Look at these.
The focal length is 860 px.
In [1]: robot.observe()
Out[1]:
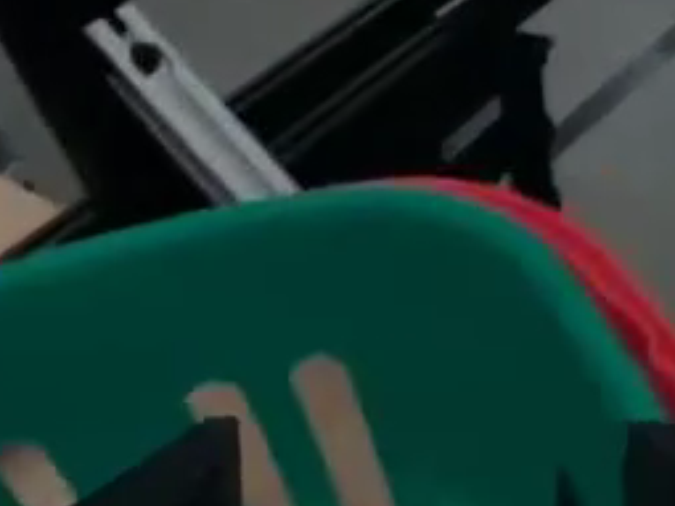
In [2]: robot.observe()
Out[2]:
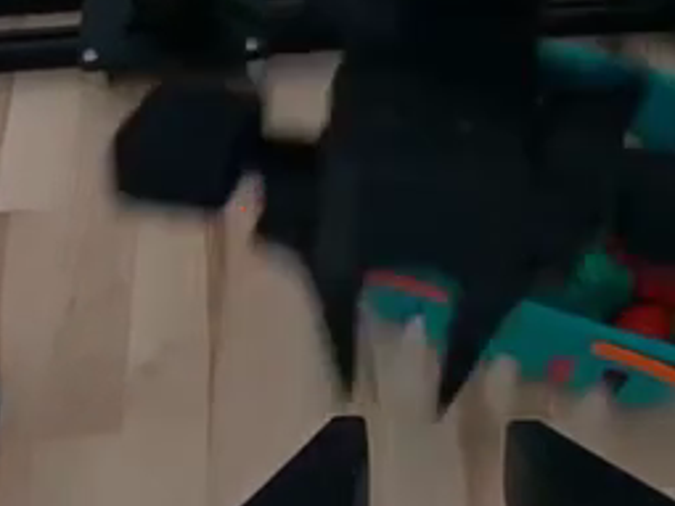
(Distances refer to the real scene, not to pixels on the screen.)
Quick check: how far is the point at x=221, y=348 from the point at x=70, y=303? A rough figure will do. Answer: 10 centimetres.
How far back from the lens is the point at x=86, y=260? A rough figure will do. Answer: 52 centimetres.
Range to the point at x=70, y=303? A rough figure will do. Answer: 51 centimetres.
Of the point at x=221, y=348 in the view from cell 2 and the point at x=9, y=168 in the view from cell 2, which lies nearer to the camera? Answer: The point at x=221, y=348 in the view from cell 2.
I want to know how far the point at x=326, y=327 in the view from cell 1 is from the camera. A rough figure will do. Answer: 19 centimetres.
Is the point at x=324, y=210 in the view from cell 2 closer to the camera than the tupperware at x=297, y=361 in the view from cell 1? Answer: No.
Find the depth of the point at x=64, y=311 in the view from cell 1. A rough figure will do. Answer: 20 centimetres.
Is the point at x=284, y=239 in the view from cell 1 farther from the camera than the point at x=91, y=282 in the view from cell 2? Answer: No.
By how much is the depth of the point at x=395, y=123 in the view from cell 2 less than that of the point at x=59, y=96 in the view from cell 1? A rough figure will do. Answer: 7 centimetres.
